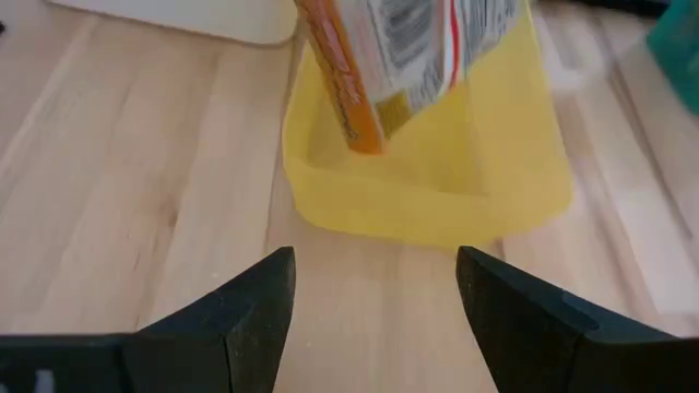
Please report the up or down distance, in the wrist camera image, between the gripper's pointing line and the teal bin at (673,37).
Approximately 3.1 inches up.

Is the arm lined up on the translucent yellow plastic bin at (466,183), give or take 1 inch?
no

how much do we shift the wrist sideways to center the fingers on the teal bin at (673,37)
Should be 11.0 inches right.

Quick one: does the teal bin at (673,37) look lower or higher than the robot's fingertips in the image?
The teal bin at (673,37) is higher in the image.

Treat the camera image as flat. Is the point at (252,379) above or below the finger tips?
The point at (252,379) appears below the finger tips in the camera image.

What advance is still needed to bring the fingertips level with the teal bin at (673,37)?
Looks like 9.8 inches.

